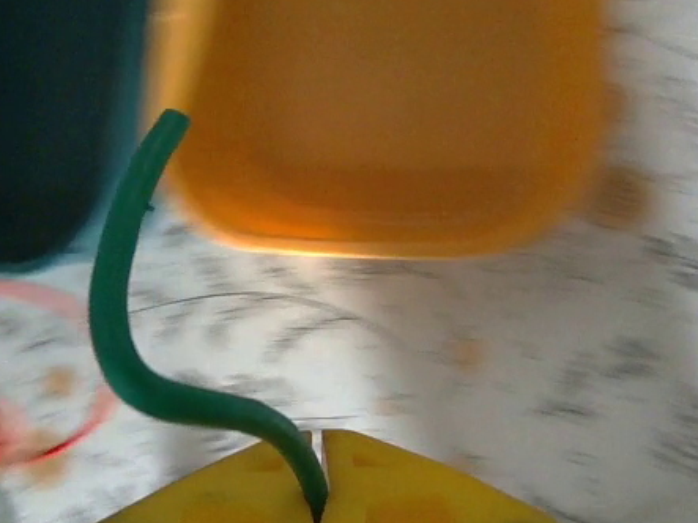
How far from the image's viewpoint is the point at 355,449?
8.5 cm

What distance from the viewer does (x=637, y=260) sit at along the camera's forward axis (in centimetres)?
25.4

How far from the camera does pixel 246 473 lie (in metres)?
0.08

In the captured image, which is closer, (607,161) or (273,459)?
(273,459)

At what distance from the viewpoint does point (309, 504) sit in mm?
70

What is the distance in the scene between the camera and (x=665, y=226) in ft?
0.83

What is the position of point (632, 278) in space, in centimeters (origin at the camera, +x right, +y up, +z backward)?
(11.3, -0.6, -25.4)

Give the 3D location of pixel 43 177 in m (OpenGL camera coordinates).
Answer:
(-0.162, 0.044, -0.313)

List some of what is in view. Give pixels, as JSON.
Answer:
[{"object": "green cable", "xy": [123, 323]}]

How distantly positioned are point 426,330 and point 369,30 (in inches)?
5.45

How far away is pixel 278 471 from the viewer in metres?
0.08

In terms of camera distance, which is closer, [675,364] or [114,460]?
[675,364]

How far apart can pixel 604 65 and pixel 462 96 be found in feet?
0.19

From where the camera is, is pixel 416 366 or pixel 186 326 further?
pixel 186 326

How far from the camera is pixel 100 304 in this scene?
0.06 m

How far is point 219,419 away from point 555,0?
0.25 m

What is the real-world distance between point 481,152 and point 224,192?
112 mm

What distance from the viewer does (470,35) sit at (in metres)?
0.27
